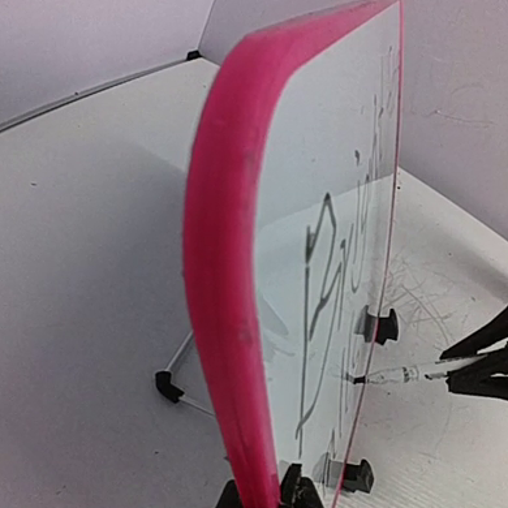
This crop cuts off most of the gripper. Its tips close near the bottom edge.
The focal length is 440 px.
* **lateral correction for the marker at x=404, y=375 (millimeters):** right 69
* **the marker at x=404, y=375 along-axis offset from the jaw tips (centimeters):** 12
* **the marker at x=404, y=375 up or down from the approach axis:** down
